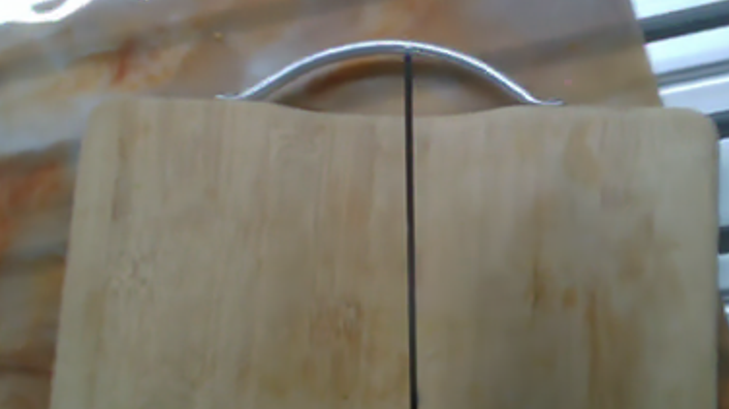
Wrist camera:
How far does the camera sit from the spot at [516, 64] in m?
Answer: 0.324 m
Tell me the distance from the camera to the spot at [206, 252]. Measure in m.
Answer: 0.328 m
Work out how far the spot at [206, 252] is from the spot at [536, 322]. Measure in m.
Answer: 0.123 m
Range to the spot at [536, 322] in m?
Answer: 0.292 m
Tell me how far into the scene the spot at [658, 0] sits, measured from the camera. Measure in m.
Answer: 0.314 m
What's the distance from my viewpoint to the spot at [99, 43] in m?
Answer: 0.372 m
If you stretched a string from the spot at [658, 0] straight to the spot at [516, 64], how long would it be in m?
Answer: 0.056 m
